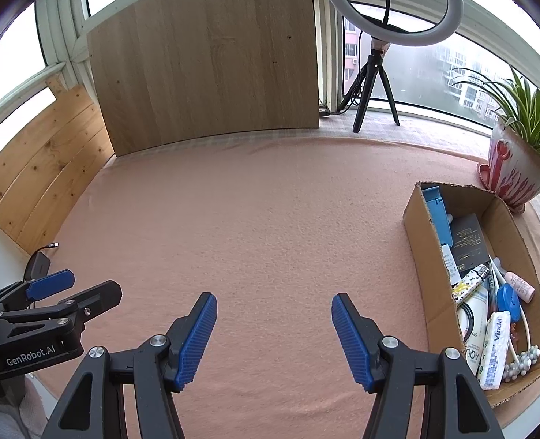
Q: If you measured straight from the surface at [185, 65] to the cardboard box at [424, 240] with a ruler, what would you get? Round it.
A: 53 cm
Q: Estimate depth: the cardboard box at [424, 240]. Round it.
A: 20 cm
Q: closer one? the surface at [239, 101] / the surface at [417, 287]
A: the surface at [417, 287]
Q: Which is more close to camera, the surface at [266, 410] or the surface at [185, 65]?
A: the surface at [266, 410]
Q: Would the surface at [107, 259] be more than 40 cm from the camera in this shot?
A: no
